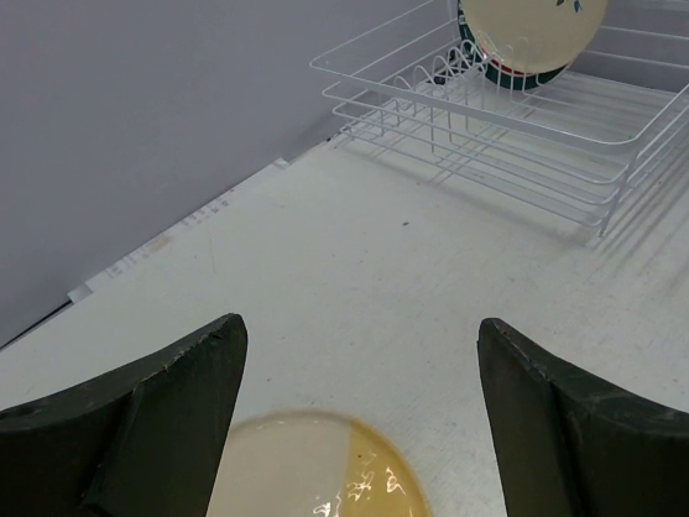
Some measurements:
remaining fingertip advance to the yellow plate @ (316, 490) (centimeters)? Answer: 1.5 centimeters
Which side would I find the yellow plate @ (316, 490) on relative to my fingers, left or right? Answer: Left
